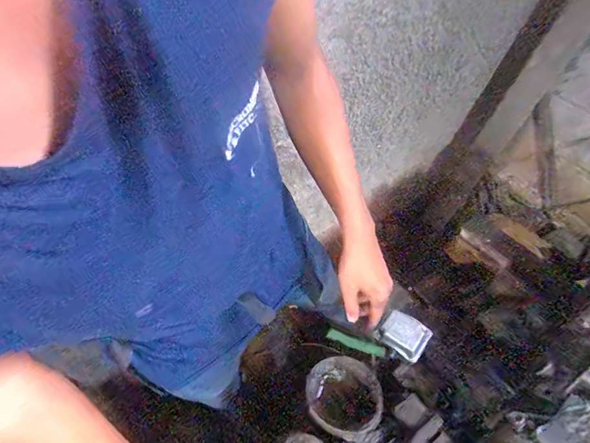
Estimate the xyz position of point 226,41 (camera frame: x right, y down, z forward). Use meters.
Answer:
(-0.041, -0.108, 0.217)

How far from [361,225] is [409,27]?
68.4 centimetres

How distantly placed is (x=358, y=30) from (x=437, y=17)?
10.94 inches

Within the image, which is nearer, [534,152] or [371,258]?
[371,258]

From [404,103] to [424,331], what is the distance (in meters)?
0.723

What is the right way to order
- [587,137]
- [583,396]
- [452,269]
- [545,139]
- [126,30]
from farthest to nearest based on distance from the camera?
[545,139], [587,137], [452,269], [583,396], [126,30]

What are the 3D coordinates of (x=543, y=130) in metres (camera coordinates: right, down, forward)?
(0.998, -0.366, 1.447)

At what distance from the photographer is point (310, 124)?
17.06 inches

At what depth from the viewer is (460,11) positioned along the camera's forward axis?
0.929 metres

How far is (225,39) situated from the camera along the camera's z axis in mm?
216

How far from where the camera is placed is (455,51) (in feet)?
3.503

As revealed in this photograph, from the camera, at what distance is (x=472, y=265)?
79.7 centimetres

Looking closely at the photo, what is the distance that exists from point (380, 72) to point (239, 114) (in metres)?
0.825

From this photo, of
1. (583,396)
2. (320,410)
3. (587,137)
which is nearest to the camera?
(583,396)

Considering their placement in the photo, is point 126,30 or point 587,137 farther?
point 587,137

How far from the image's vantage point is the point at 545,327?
2.014 ft

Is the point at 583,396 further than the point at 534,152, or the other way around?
the point at 534,152

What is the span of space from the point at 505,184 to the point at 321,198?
3.988 ft

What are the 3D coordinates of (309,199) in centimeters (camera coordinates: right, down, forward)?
(3.0, -4.4, 73.0)

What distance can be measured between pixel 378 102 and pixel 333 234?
0.504 meters

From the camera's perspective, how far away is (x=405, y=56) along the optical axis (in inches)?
37.62

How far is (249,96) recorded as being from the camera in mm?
237

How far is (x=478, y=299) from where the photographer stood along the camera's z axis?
77.7 centimetres
